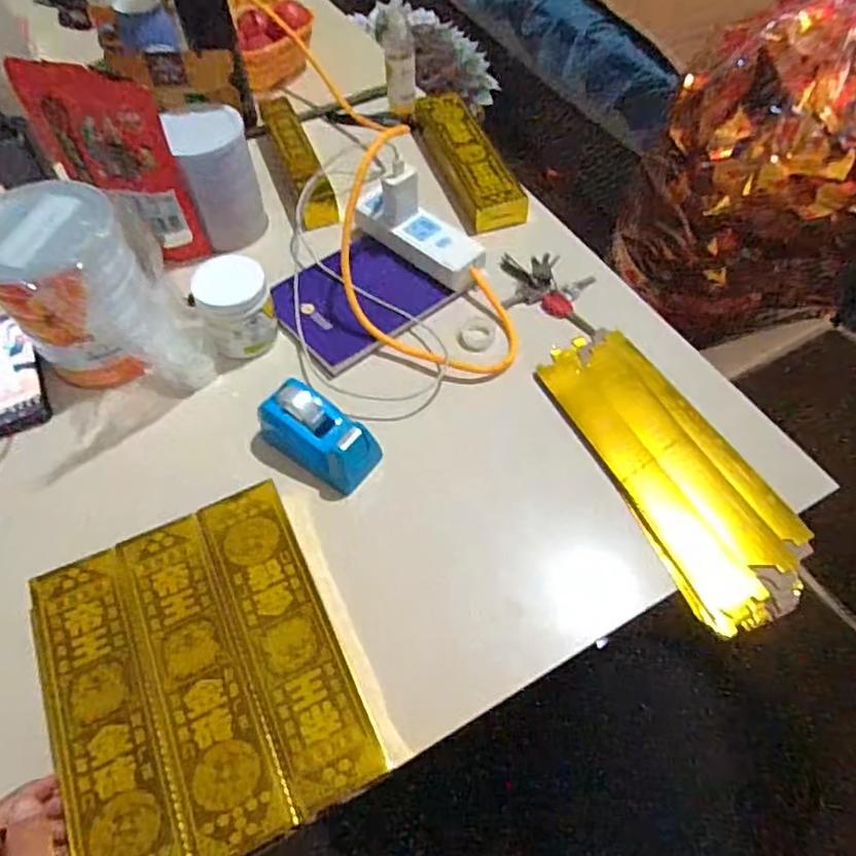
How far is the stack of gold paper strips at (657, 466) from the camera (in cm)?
57.8
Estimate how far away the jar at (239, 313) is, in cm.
63.1
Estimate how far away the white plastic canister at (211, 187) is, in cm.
72.0
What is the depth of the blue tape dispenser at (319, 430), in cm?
57.0
